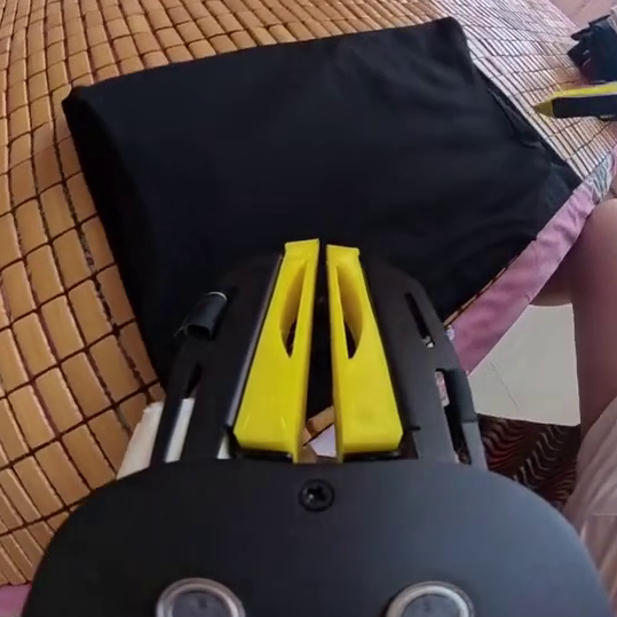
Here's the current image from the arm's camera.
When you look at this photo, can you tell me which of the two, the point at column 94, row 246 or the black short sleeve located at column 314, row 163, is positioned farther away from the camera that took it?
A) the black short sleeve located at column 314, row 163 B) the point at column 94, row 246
A)
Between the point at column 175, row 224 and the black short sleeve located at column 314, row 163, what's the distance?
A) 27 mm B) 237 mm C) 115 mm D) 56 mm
C)
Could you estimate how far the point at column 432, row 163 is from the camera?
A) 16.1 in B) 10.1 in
B)
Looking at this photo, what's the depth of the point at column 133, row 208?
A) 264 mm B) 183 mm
B)
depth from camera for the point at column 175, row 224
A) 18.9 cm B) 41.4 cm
A)
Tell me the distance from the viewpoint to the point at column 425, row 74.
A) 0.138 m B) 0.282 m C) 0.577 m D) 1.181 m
B)
